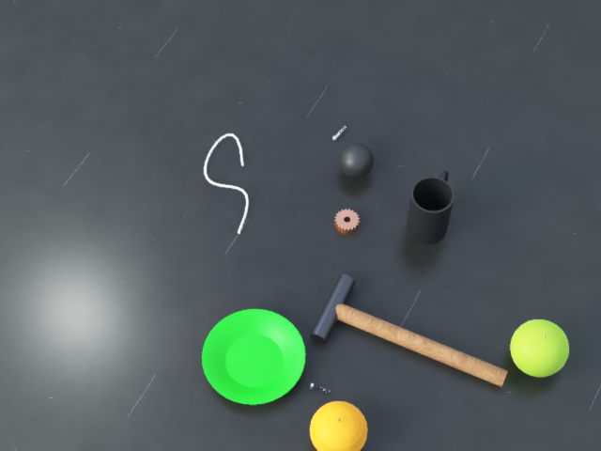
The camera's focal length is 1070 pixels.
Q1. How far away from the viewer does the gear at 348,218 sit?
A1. 1.71m

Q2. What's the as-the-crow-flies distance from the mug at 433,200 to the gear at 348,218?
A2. 0.14m

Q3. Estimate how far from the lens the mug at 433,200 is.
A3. 1.69m

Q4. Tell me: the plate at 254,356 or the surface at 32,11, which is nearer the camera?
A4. the plate at 254,356

